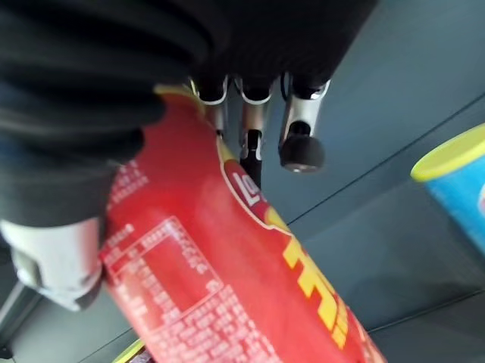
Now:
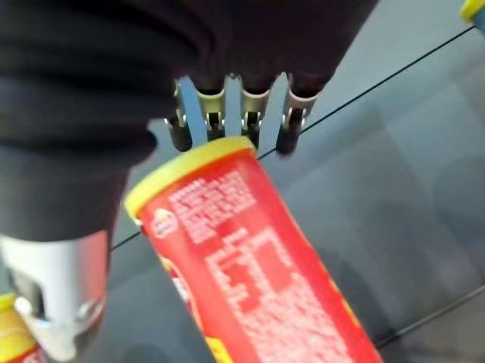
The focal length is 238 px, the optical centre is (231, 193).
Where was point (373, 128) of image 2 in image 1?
[405, 184]
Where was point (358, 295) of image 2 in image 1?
[396, 291]
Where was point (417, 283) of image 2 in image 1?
[438, 286]
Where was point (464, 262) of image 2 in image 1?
[475, 274]
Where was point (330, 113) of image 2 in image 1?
[372, 173]
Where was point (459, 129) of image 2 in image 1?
hidden
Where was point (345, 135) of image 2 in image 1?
[383, 189]
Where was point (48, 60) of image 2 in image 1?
on the gripper
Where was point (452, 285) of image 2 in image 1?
[464, 289]
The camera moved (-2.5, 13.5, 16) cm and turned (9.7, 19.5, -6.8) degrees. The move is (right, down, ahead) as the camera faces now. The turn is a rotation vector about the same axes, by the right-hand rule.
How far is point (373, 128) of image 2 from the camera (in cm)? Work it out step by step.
Same point in image 1: (405, 184)
Lens distortion: small
With the camera's turn undone = (405, 184) rotated by (-9.7, -19.5, 6.8) degrees = (301, 236)
Shift in y = 236 - 128 = 108 px
Pixels from centre = 236 - 193 = 43 px
Depth = (focal length · move down - pixels from centre · move ahead) / shift = (238 · 13.5 - 43 · 16) / 108 = (3213 - 688) / 108 = 2525 / 108 = 23.4 cm
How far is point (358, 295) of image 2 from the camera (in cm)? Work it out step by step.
Same point in image 1: (396, 291)
Lens distortion: small
With the camera's turn undone = (396, 291) rotated by (-9.7, -19.5, 6.8) degrees = (291, 336)
Shift in x = 291 - 358 = -67 px
Pixels from centre = 291 - 231 = 60 px
Depth = (focal length · move right - pixels from centre · move ahead) / shift = (238 · (-2.5) - 60 · 16) / (-67) = (-595 - 960) / (-67) = -1555 / (-67) = 23.2 cm
